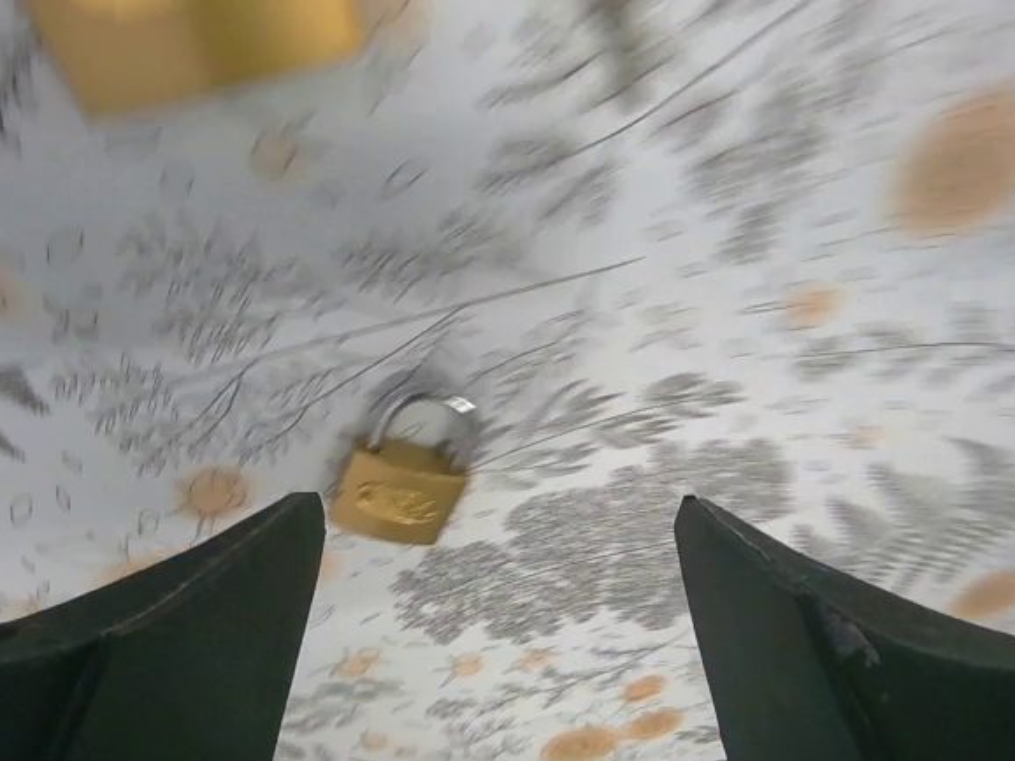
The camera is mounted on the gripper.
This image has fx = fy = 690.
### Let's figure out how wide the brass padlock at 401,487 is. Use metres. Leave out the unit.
0.03

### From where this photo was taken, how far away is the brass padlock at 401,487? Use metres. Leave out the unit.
0.21

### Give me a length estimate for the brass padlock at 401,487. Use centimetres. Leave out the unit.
5

